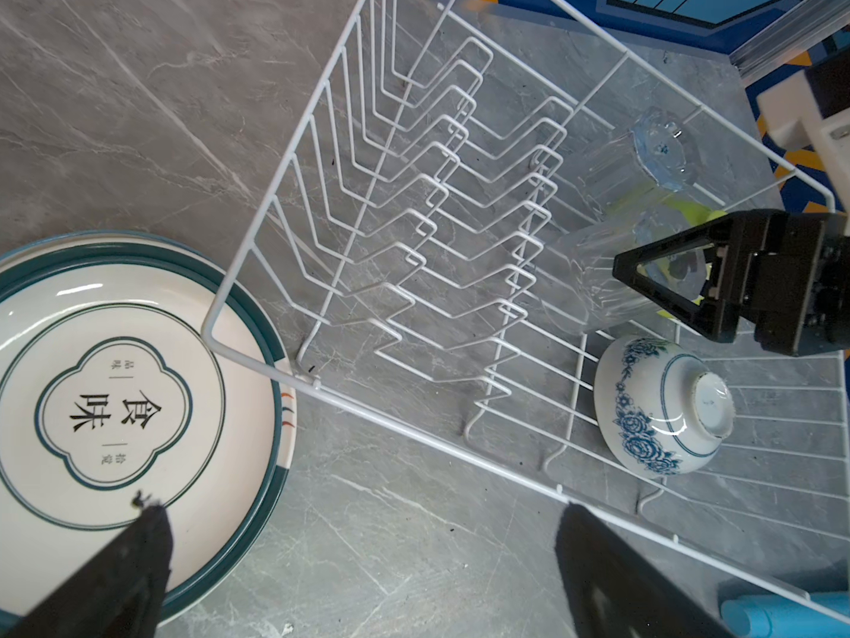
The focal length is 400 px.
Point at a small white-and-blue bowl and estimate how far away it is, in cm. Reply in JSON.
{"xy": [656, 407], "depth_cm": 31.2}
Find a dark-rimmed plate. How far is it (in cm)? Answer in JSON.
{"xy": [76, 427], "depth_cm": 22.4}
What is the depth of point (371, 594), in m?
0.282
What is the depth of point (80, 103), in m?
0.293
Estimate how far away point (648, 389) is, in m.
0.317
